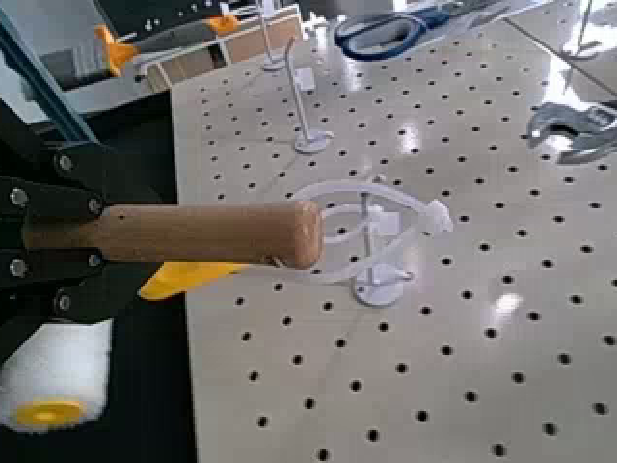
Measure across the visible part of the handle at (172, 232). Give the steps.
True span ~ 1.5 cm
Edge pixels: (172, 207), (172, 261)
Span in the image = 261 - 207 = 54 px
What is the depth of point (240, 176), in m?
0.386
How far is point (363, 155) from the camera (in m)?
0.373
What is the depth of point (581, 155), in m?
0.217
